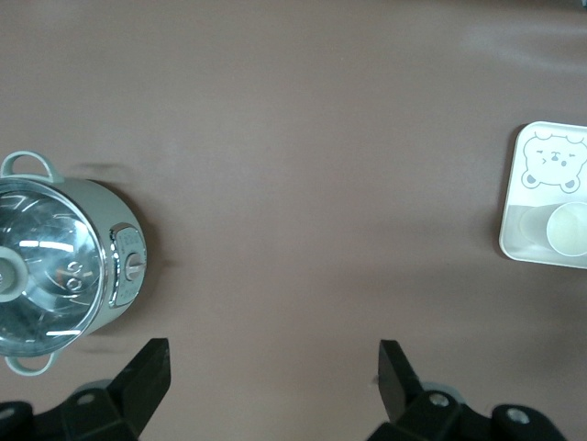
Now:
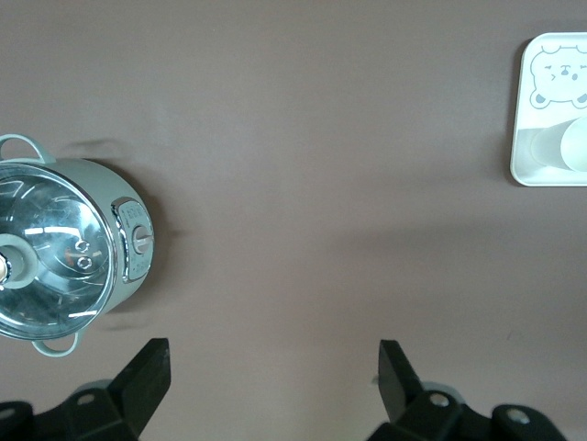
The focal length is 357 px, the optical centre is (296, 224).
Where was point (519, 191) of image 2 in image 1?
[506, 263]
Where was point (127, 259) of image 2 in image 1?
[117, 284]
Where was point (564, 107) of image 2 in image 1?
[553, 189]
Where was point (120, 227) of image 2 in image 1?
[115, 251]
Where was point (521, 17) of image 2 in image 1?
[517, 104]
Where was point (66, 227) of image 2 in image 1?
[61, 243]
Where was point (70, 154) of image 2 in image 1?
[78, 174]
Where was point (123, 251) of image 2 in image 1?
[114, 275]
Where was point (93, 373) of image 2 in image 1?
[60, 395]
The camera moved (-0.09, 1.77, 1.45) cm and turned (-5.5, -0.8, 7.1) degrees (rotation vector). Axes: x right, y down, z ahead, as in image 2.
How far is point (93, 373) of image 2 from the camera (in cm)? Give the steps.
In image 1: (60, 395)
Lens distortion: small
Without the rotation = (60, 395) rotated by (5.5, 0.8, -7.1) degrees = (97, 379)
Disparity in y = 379 − 373 = 6 px, too small to triangulate
Depth by eye ≈ 64.2 cm
